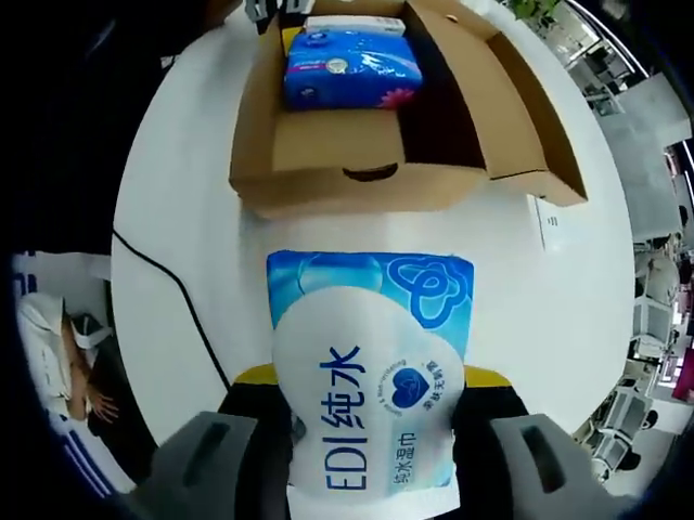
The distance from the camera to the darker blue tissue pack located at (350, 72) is 153 mm.
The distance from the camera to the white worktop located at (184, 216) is 180 mm.
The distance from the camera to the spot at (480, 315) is 211 mm.
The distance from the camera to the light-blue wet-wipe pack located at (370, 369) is 66 mm.
